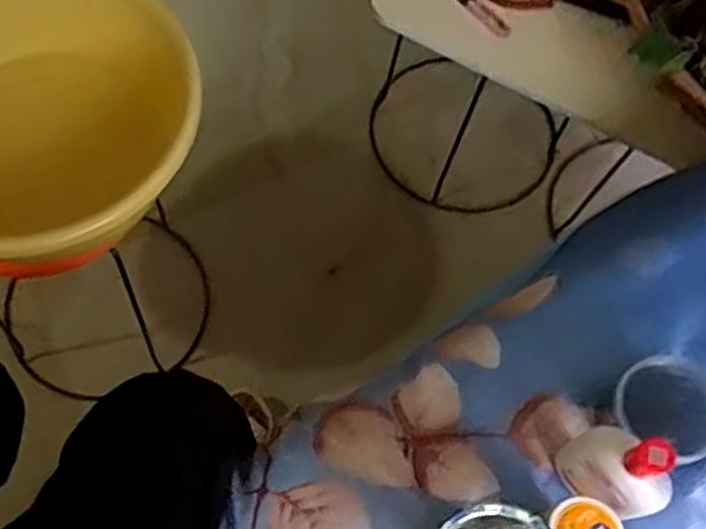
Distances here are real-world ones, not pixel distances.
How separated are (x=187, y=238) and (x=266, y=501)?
0.799m

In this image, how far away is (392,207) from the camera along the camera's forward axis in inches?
52.93

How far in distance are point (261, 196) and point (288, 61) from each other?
30.4 centimetres

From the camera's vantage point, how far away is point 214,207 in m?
1.362

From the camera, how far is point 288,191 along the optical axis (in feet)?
4.483

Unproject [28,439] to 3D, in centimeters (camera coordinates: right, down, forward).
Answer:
(-53.9, 28.9, 119.7)

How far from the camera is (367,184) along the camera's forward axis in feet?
4.461

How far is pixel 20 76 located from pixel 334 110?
2.041 ft

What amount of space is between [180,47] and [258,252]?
0.523 meters

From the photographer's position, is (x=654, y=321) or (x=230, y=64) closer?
(x=654, y=321)

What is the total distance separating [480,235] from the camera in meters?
1.300

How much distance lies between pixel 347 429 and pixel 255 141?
861 millimetres

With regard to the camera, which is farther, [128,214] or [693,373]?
[128,214]

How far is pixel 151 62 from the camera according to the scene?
88.6cm

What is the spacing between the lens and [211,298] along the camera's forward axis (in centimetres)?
132.0

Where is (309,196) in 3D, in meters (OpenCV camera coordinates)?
(-0.080, -0.119, 1.367)

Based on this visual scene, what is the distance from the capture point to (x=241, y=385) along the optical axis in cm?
122.7

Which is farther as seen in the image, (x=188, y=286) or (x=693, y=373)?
(x=188, y=286)

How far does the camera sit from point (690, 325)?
70.4 centimetres

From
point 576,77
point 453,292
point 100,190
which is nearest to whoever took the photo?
point 100,190

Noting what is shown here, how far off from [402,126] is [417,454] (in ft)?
2.970

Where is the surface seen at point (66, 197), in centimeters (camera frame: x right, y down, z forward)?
(-35.0, -8.3, 90.8)

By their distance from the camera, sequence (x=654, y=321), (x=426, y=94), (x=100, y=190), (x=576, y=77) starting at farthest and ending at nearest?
1. (x=426, y=94)
2. (x=576, y=77)
3. (x=100, y=190)
4. (x=654, y=321)
